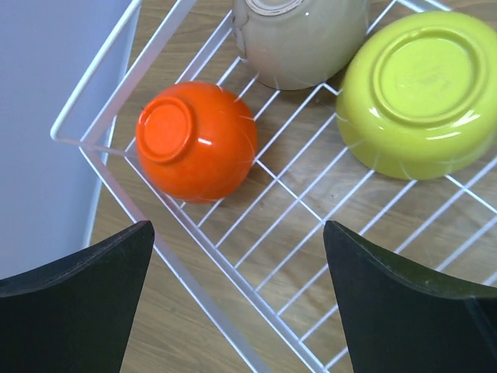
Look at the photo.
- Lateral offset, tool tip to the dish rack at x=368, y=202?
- Probably 11.3 cm right.
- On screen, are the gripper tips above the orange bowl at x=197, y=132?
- No.
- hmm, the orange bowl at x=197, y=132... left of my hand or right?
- Left!
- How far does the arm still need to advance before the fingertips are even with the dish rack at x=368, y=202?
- Close to 8.5 cm.
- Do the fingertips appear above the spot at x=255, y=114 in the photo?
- No.
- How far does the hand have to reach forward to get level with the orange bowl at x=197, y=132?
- Roughly 9.9 cm.
